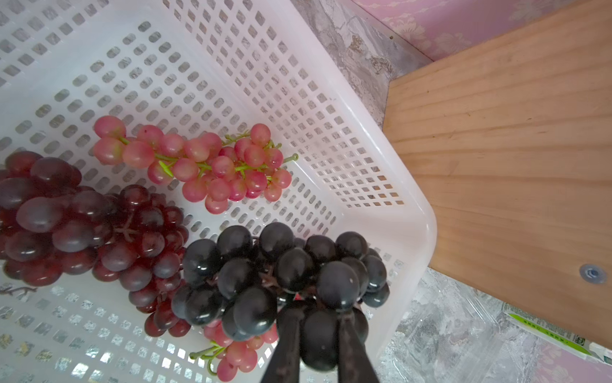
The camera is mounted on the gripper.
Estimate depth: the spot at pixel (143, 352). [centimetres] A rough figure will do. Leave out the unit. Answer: 20
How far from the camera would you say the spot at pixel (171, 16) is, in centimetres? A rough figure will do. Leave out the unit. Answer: 21
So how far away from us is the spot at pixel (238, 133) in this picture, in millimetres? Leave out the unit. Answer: 244
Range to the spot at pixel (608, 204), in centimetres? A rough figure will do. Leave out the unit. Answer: 13
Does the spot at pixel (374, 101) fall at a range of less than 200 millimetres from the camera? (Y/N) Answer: N
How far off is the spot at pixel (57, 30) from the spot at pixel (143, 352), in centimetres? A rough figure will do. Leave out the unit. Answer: 23
